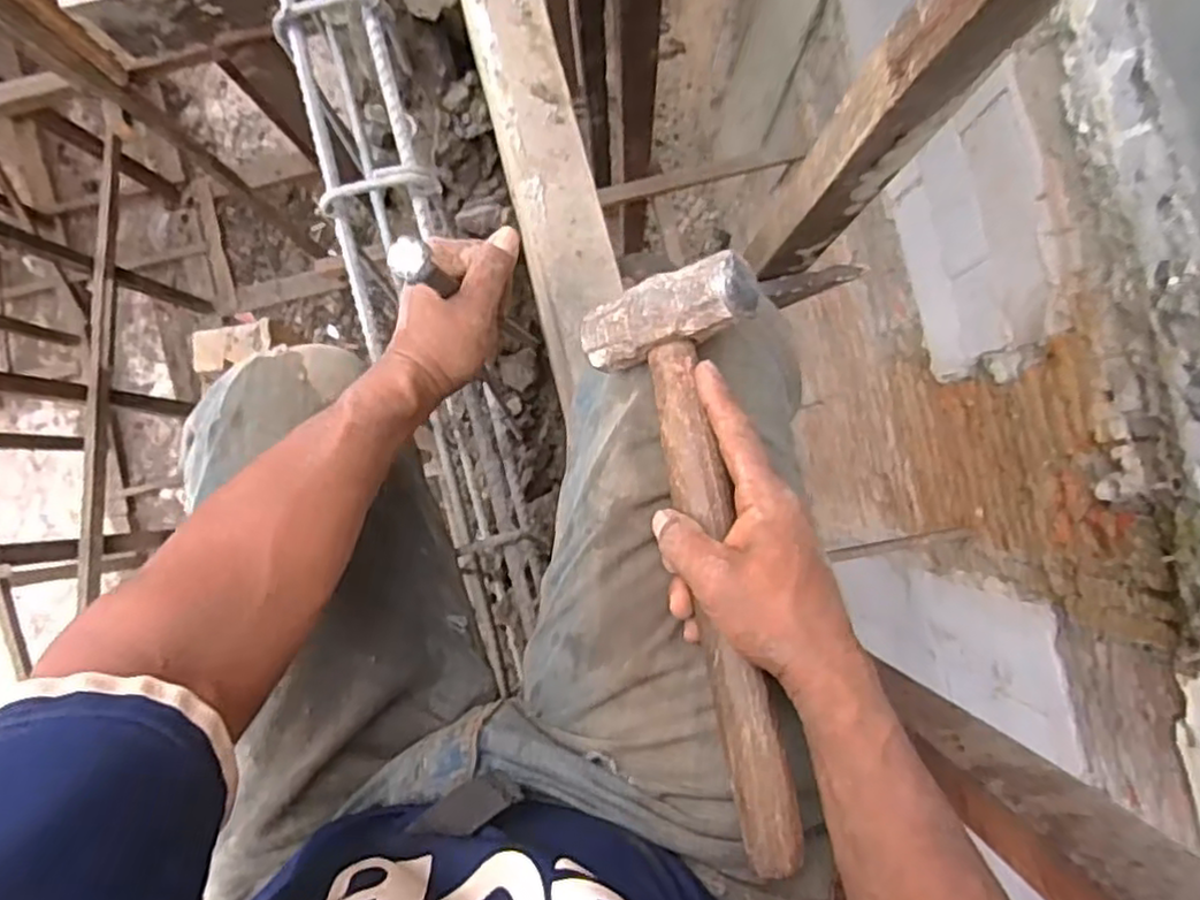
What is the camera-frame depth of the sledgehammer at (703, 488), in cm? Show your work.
Edge pixels: (710, 255), (762, 879)
Physical size across the view ≈ 32.5 cm
Size in pixels = √((762 - 710)² + (879 - 255)²) = 626 px
Focal length ≈ 770 px
Depth = focal length · physical size / size in pixels = 770 · 32.5 / 626 = 40.0 cm
